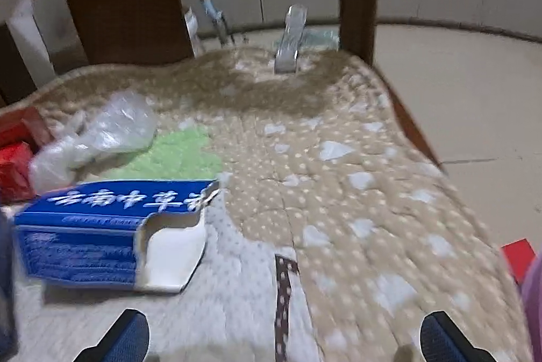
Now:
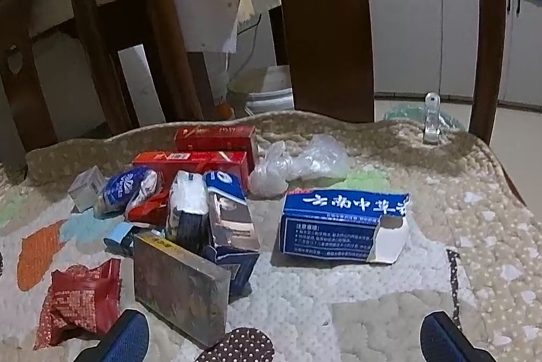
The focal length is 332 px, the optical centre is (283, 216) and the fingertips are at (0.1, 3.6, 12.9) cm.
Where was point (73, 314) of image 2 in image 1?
out of view
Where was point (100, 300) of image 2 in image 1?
out of view
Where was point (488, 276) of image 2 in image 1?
[350, 302]
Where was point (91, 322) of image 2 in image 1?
out of view
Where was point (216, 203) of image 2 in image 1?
out of view
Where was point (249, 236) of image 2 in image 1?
out of view
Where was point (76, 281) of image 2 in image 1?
out of view
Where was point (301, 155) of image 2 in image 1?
[89, 130]
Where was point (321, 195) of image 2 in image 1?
[79, 190]
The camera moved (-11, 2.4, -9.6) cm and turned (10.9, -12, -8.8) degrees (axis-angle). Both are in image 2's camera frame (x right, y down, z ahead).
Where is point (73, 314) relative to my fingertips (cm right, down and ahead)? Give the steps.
Same point in image 1: out of view, so can't triangulate
Depth: about 20.9 cm
Right of the camera: about -16.1 cm
Down from the camera: about 7.5 cm
From the fingertips = (right, down, depth) - fingertips = (-16.1, 7.5, 20.9) - (0.1, 3.6, 12.9) = (-16.2, 3.9, 8.0) cm
Between the fingers? no
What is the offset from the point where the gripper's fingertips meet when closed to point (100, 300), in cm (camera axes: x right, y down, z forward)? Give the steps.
Same point in image 1: out of view, so can't triangulate
Depth: about 22.3 cm
Right of the camera: about -14.2 cm
Down from the camera: about 6.4 cm
From the fingertips = (right, down, depth) - fingertips = (-14.2, 6.4, 22.3) - (0.1, 3.6, 12.9) = (-14.3, 2.8, 9.4) cm
Between the fingers? no
